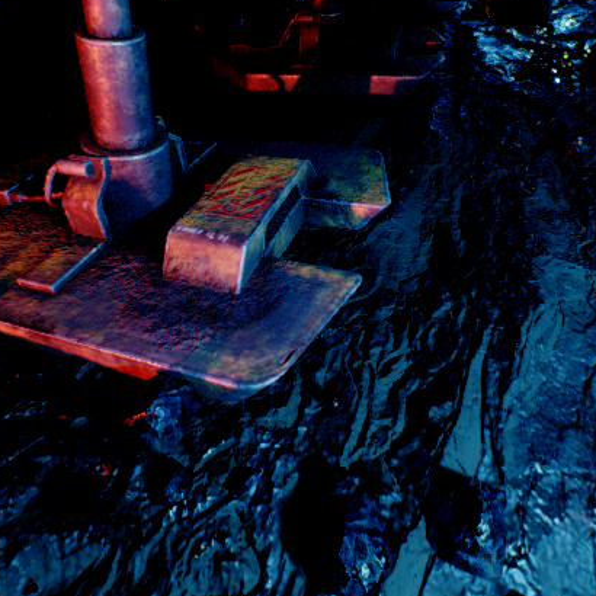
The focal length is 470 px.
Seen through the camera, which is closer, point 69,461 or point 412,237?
point 69,461

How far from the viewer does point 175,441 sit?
1.43 m

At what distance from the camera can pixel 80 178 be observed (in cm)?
195

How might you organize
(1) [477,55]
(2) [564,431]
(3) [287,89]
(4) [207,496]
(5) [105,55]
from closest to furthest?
(4) [207,496] → (2) [564,431] → (5) [105,55] → (3) [287,89] → (1) [477,55]

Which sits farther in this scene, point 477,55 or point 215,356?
point 477,55

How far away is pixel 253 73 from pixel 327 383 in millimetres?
3151

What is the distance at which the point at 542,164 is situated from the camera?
8.77 feet

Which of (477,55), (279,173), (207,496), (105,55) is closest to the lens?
(207,496)

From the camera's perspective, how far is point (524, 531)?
1266mm

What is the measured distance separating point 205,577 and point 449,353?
985 millimetres

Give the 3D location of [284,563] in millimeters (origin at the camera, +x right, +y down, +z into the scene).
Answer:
(-34, 628, 1224)

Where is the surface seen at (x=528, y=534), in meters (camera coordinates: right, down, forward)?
(0.58, 0.58, 1.26)

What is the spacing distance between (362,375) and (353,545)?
1.81 ft

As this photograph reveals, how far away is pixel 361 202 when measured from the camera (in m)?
2.16

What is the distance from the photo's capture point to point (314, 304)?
168cm

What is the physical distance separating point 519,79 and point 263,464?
398 centimetres

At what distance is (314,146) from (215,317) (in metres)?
1.42

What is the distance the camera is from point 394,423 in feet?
4.83

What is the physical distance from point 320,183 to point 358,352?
1000 mm

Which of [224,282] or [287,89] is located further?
[287,89]

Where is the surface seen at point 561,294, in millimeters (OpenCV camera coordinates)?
(1052, -24, 1871)

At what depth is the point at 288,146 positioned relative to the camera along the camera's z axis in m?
2.67

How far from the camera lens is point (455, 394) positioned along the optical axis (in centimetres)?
153
